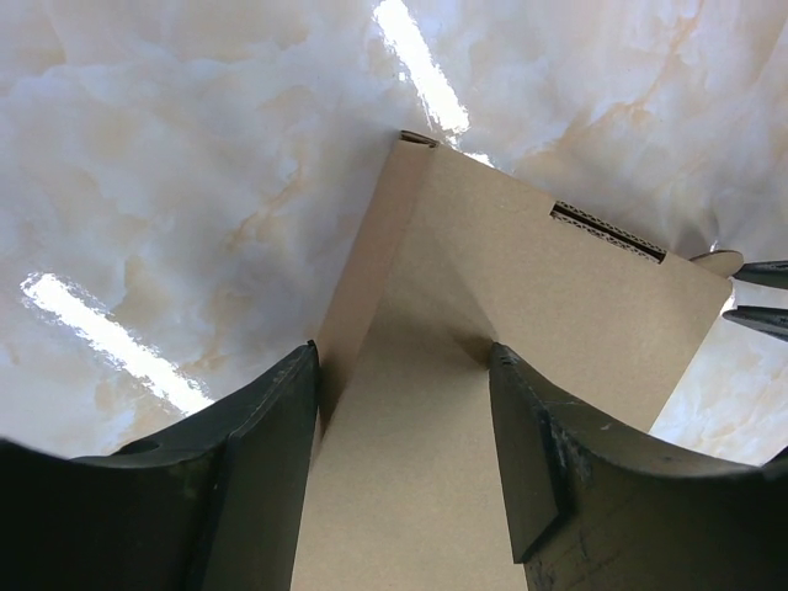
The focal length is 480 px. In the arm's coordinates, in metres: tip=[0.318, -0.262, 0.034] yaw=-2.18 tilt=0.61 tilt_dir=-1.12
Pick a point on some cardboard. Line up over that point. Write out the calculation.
Cardboard: pixel (469, 259)
Spot straight below the gripper: (403, 358)
Error right in the image ≈ 0.016 m
Error up in the image ≈ 0.033 m
Image right, in the arm's axes = (cos(yaw), sin(yaw)) = (cos(-2.18), sin(-2.18)) = (-0.572, -0.820)
Image up, in the arm's axes = (-sin(yaw), cos(yaw)) = (0.820, -0.572)
Move = error right · image right + error up · image up = 0.016 · (-0.572, -0.820) + 0.033 · (0.820, -0.572) = (0.018, -0.032) m
Goal = tip + move = (0.318, -0.262) + (0.018, -0.032) = (0.336, -0.294) m
Distance to move = √(0.018² + (-0.032)²) = 0.037 m
Lined up before the move (within 0.02 m)? 0.037 ≥ 0.02, so no
